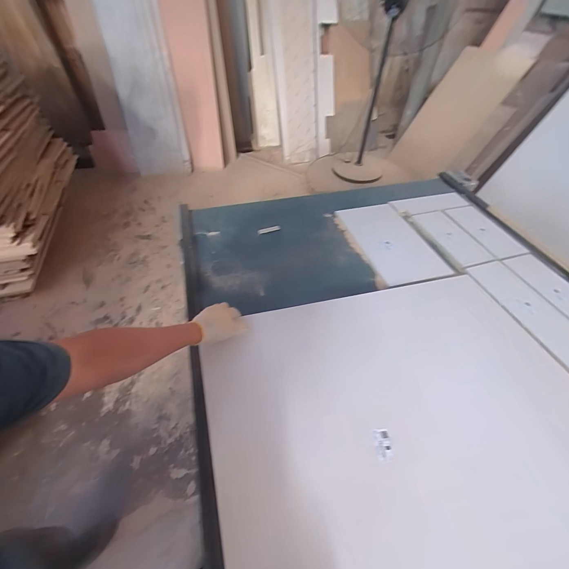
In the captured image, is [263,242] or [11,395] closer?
[11,395]

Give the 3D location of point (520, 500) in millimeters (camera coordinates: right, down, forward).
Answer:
(493, 451, 590)

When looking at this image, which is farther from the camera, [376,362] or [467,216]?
[467,216]

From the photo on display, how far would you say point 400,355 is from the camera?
827 mm

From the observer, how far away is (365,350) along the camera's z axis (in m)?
0.842

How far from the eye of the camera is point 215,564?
3.332 feet

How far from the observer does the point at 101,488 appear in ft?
3.764

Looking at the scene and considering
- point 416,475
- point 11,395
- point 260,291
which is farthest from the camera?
point 260,291

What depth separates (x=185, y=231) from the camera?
3.496ft

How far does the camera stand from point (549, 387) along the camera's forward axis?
2.342 feet

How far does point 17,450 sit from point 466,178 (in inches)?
91.22

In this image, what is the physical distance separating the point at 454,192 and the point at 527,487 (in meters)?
1.130

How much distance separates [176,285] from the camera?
1.843 metres

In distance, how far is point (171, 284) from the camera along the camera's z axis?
1.836 metres

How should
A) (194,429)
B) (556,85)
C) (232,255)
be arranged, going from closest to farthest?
(232,255) → (194,429) → (556,85)

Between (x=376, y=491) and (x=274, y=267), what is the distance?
691 millimetres

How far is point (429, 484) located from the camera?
666mm

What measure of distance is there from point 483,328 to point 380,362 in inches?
12.01

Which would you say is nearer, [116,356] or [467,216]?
[116,356]

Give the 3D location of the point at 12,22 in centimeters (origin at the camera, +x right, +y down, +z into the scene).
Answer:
(-147.2, -141.4, 152.7)

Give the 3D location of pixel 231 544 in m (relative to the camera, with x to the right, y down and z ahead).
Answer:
(-0.121, 0.597, 0.649)

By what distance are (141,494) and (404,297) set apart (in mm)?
1286

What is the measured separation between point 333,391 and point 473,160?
2422mm
